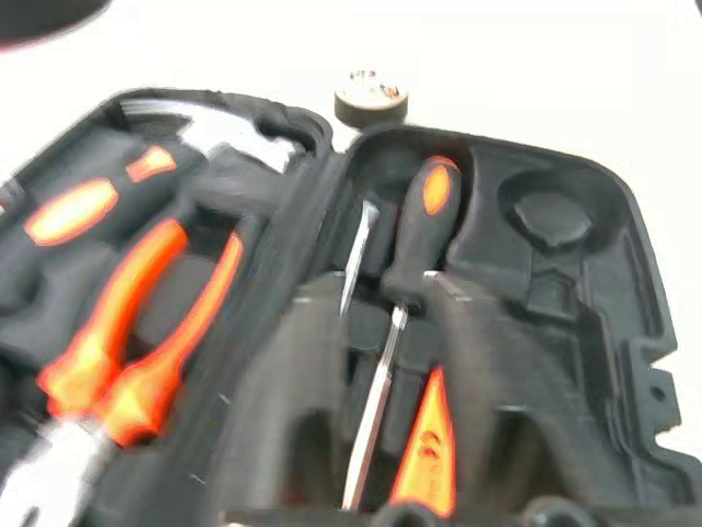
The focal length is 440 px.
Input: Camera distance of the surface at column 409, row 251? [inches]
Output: 7.2 inches from the camera.
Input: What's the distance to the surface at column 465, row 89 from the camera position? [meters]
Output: 0.311 meters, roughly.
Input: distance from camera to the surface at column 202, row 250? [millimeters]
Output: Maybe 190 millimeters.
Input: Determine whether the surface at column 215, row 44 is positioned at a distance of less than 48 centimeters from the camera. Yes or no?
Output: Yes
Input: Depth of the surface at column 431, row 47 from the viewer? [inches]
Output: It's roughly 13.7 inches from the lens.
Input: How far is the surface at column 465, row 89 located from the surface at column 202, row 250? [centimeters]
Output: Around 22.7 centimeters, point to point.
